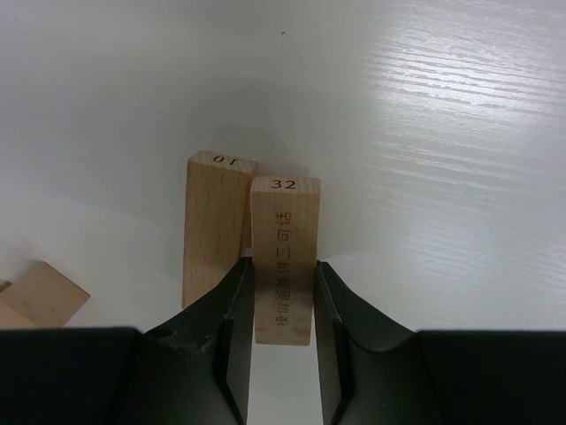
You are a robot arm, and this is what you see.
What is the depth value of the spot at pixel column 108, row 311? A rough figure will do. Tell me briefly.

Looks like 19 centimetres.

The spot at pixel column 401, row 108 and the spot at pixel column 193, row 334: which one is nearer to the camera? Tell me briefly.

the spot at pixel column 193, row 334

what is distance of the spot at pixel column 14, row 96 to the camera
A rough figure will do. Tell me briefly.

Its depth is about 14 centimetres.

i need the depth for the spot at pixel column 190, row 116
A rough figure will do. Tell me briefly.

Roughly 13 centimetres.

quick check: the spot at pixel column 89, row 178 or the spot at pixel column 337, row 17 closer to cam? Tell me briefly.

The spot at pixel column 337, row 17, it seems.

